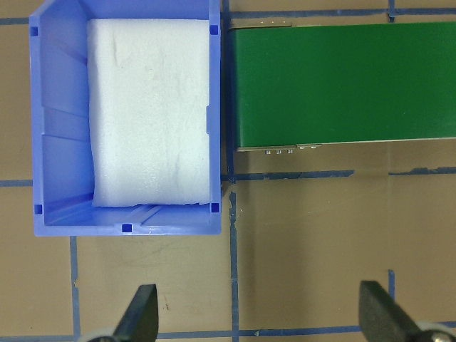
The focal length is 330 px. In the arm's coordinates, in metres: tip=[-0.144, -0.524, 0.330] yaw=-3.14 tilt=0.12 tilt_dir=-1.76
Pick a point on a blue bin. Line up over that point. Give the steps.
Blue bin: at (64, 211)
Where the gripper would land: (235, 212)
Error right in the image ≈ -0.206 m
Error up in the image ≈ 0.015 m
Image right, in the arm's axes = (cos(yaw), sin(yaw)) = (cos(-3.14), sin(-3.14)) = (-1.000, -0.002)
Image up, in the arm's axes = (-sin(yaw), cos(yaw)) = (0.002, -1.000)
Move = error right × image right + error up × image up = -0.206 × (-1.000, -0.002) + 0.015 × (0.002, -1.000) = (0.206, -0.015) m
New position = tip + move = (-0.144, -0.524) + (0.206, -0.015) = (0.062, -0.539) m
Length of the move = √(0.206² + (-0.015)²) = 0.207 m
Already lined up (within 0.02 m)? 0.207 ≥ 0.02, so no
